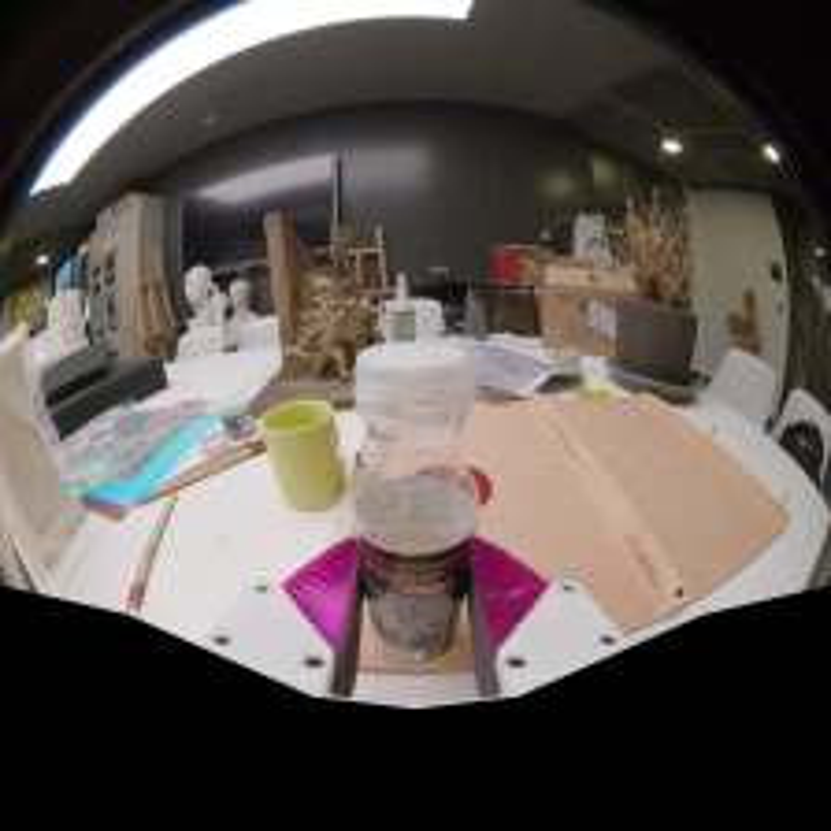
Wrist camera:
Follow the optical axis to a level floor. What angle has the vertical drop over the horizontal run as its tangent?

24°.

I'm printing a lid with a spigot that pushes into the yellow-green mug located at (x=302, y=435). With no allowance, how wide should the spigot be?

7 cm.

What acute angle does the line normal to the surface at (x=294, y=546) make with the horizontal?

90°.

